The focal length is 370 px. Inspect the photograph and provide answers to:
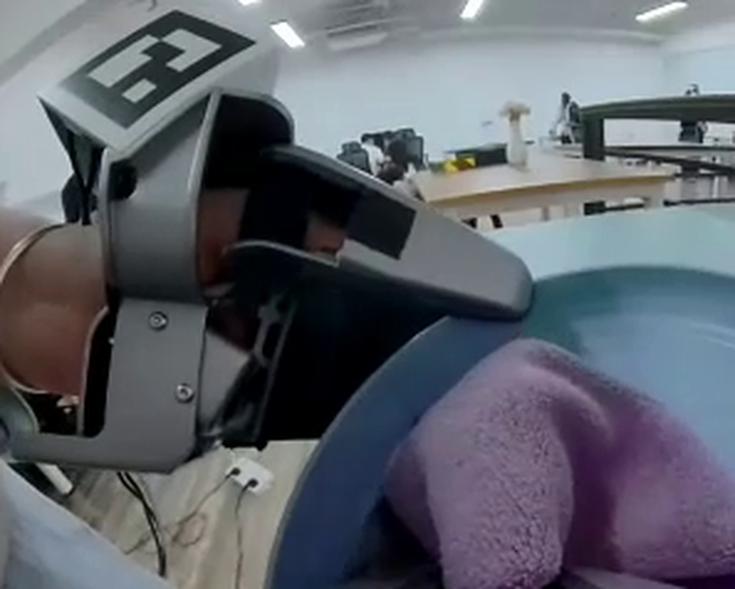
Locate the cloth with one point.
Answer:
[565,449]

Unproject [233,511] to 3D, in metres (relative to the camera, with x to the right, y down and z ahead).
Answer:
(-0.538, 0.754, 1.275)

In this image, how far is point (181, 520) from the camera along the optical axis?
1308mm

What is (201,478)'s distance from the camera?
150.0 cm

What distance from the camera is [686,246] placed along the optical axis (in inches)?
15.04

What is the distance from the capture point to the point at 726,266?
30.9 cm

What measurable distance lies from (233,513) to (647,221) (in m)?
1.53

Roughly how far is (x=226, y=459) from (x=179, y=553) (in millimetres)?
456

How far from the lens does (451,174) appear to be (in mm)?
1646

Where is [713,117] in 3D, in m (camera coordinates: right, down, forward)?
(1.050, -0.670, 0.862)

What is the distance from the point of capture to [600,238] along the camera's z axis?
0.46 m

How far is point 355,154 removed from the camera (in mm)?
5559

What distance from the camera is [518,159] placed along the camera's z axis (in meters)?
1.65
